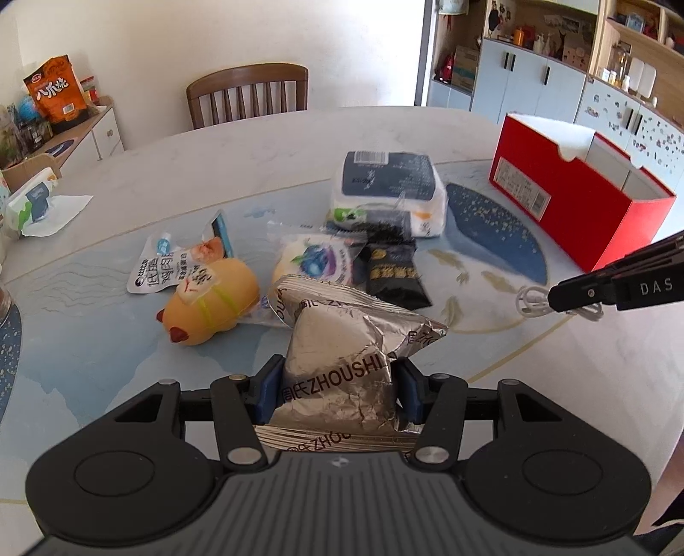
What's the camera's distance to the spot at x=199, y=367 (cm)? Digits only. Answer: 20.8
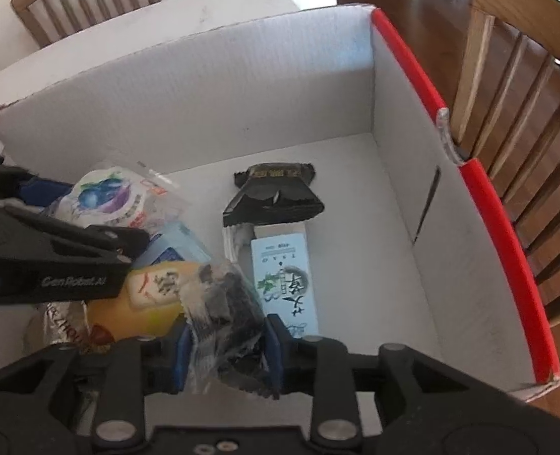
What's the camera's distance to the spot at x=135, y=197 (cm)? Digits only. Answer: 20.7
